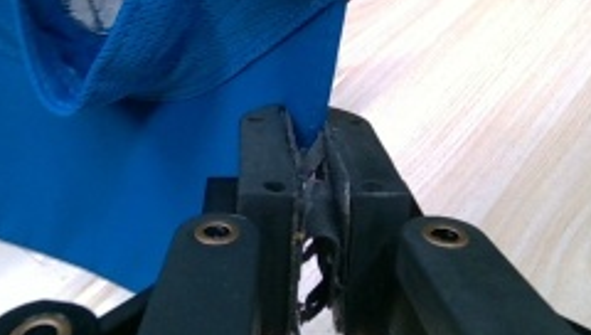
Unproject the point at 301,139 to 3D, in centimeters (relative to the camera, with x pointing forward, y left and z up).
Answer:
(11.6, -0.1, 0.6)

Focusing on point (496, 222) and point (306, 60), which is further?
point (496, 222)

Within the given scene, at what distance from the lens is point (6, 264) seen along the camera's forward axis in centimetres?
24.9

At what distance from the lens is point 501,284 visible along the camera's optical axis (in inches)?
2.57

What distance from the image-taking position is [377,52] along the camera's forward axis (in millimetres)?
316

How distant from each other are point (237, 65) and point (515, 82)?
0.693 feet

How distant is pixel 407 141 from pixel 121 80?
16.9cm

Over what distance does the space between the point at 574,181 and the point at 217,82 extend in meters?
0.186

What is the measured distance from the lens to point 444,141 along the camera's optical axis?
0.887 ft

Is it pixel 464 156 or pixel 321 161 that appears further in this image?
pixel 464 156

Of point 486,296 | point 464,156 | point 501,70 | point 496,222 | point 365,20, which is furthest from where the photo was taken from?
point 365,20

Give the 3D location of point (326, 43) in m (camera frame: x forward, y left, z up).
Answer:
(0.103, -0.006, 0.024)

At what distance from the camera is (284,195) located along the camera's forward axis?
0.080 metres

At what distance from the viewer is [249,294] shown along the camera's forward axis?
0.061m

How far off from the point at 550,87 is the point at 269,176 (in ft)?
0.810

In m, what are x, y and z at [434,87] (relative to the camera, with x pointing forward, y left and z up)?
(0.294, -0.075, 0.044)

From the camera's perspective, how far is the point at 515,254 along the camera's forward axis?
0.230m

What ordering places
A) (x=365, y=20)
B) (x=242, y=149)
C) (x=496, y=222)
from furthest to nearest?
(x=365, y=20), (x=496, y=222), (x=242, y=149)

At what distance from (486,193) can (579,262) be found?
4.5 centimetres

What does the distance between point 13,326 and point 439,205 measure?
213 mm

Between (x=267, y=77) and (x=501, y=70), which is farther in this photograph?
(x=501, y=70)

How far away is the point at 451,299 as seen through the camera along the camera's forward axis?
63 millimetres

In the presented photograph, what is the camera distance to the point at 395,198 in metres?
0.080
